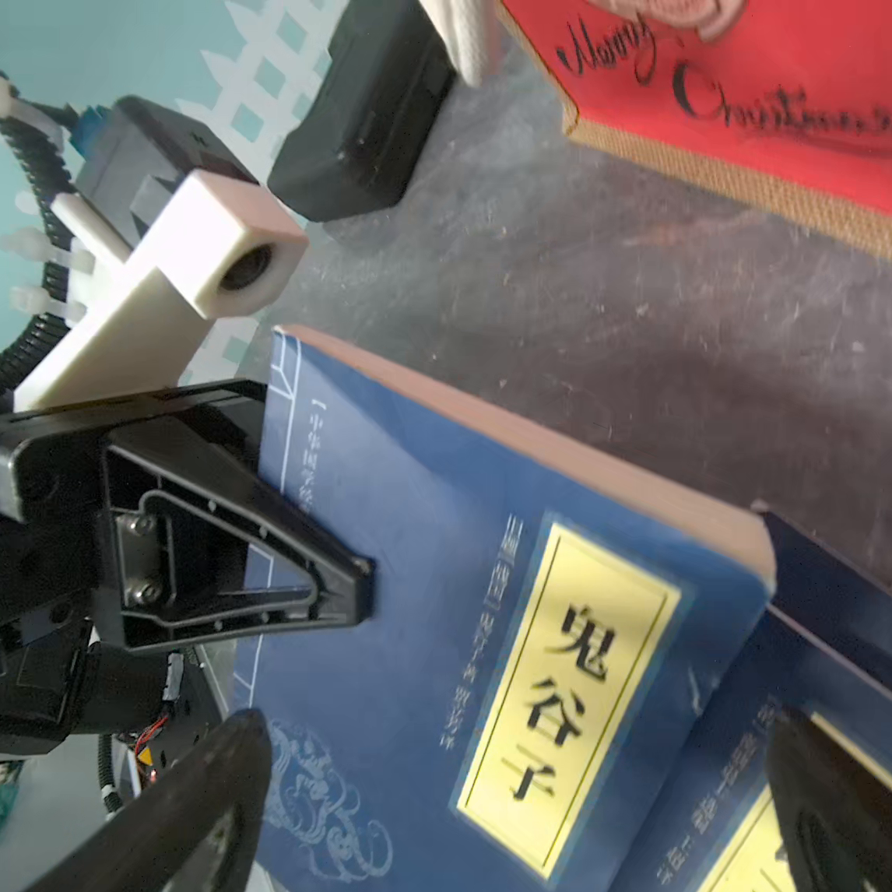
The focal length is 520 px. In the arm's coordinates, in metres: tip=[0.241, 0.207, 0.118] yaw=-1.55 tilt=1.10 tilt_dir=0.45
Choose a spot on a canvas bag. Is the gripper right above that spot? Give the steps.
Canvas bag: at (795, 122)
Going straight down, the gripper lands at: (617, 751)
Error right in the picture: about 0.070 m
Error up in the picture: about 0.186 m
Picture right, in the arm's axes = (cos(yaw), sin(yaw)) = (cos(-1.55), sin(-1.55)) = (0.021, -1.000)
Picture up, in the arm's axes = (-sin(yaw), cos(yaw)) = (1.000, 0.021)
Move = error right * picture right + error up * picture up = 0.070 * (0.021, -1.000) + 0.186 * (1.000, 0.021) = (0.187, -0.066) m
Target = tip + move = (0.241, 0.207) + (0.187, -0.066) = (0.428, 0.141) m
Length of the move = sqrt(0.187^2 + (-0.066)^2) = 0.198 m
Lined up (within 0.02 m)? 0.198 >= 0.02, so no
